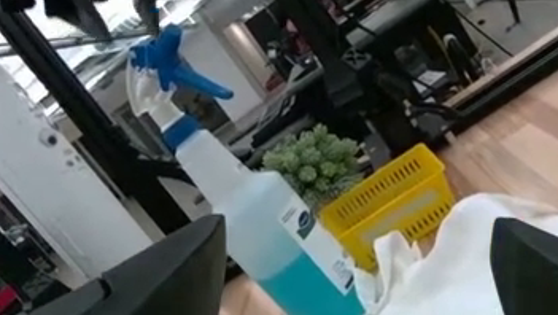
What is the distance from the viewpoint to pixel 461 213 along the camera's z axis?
40.9 cm

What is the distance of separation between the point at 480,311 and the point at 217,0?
4.643 metres

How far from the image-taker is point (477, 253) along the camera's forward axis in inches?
15.04

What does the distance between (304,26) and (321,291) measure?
15.84 inches

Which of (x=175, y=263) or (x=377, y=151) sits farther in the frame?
(x=377, y=151)

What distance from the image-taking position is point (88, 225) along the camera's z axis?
383.0cm

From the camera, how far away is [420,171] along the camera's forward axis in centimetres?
61.3

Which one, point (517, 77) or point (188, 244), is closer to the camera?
point (188, 244)

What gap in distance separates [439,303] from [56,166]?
3788 mm

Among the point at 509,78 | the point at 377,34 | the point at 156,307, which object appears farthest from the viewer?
the point at 377,34

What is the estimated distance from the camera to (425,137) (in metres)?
0.729

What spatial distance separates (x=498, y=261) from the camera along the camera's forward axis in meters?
0.102

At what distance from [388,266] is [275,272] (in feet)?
0.320

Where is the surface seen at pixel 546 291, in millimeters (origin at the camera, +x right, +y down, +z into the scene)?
(44, 22, 83)

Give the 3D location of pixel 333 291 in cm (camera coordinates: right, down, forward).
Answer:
(4.6, 11.2, 43.0)

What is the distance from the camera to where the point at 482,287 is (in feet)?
1.189

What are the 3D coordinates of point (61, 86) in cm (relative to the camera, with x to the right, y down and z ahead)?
(-30.6, -10.0, 75.0)

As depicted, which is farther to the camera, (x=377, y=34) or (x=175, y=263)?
(x=377, y=34)

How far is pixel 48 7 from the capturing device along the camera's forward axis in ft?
1.581

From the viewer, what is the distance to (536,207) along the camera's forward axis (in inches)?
16.78

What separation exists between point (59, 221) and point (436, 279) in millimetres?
3766

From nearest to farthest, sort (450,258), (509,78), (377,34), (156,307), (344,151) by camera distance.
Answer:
(156,307) < (450,258) < (344,151) < (509,78) < (377,34)

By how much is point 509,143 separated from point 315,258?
12.50 inches
